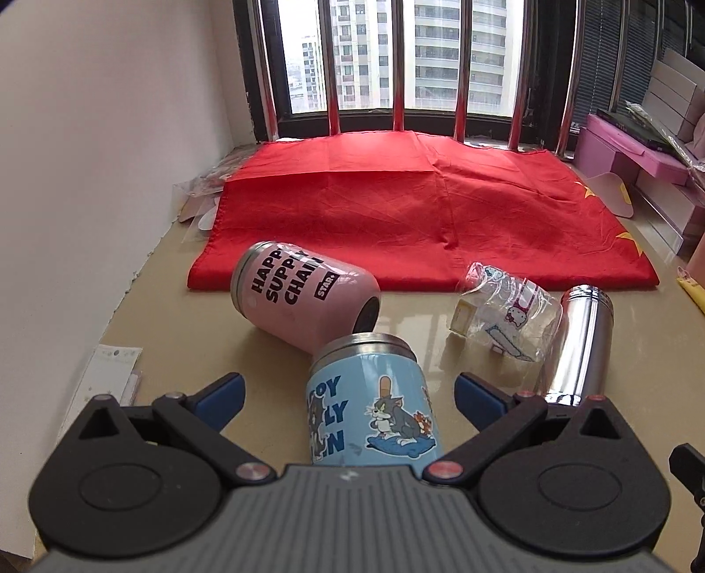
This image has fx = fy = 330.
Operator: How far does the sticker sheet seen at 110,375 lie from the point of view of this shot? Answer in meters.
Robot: 0.270 metres
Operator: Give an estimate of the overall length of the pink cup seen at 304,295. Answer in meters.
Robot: 0.124 metres
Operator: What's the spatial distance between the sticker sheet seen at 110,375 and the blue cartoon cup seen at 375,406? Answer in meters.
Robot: 0.284 metres
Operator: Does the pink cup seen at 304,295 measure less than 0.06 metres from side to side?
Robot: no
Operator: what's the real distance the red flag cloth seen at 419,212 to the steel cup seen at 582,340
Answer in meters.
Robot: 0.254 metres
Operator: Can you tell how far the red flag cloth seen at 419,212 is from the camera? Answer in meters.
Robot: 0.400 metres
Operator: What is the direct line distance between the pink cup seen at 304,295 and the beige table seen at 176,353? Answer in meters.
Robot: 0.163 metres
